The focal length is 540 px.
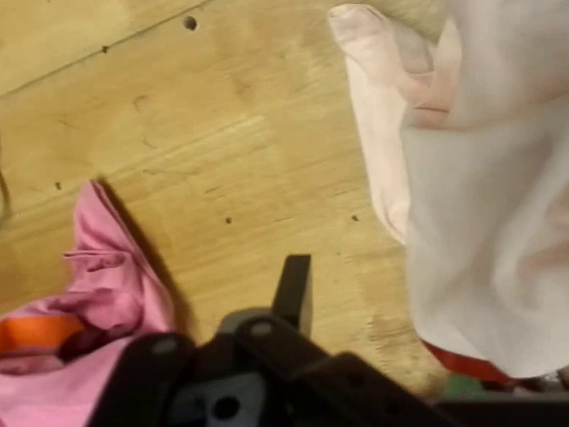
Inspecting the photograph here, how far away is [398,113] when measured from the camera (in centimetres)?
32.3

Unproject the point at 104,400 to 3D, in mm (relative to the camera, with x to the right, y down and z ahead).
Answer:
(-30, 32, 98)

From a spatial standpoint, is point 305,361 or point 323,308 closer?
point 305,361

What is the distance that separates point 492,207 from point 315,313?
0.177 m

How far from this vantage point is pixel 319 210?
0.365 m

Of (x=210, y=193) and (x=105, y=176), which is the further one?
(x=105, y=176)

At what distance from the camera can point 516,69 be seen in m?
0.239

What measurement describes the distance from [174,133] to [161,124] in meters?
0.011

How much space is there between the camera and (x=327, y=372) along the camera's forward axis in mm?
93

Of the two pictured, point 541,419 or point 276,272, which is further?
point 276,272

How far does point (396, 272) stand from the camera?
1.164ft

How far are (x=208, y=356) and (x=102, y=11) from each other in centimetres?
33.6

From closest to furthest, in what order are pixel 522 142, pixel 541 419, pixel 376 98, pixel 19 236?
pixel 541 419, pixel 522 142, pixel 376 98, pixel 19 236

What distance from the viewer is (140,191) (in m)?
0.416

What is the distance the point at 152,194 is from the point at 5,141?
0.428 feet

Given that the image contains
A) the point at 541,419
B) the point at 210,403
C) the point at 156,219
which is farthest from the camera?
the point at 156,219

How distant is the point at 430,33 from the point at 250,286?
21.4 centimetres

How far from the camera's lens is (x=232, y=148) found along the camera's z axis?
37.8 centimetres

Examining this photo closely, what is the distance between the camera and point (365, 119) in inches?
13.12

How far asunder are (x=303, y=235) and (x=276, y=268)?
3.4 cm

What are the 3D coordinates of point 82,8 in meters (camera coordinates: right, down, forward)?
(-0.137, -0.142, 0.393)

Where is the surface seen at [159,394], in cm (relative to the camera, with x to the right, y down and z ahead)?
(-2.1, 3.1, 9.8)

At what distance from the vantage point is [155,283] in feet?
1.336
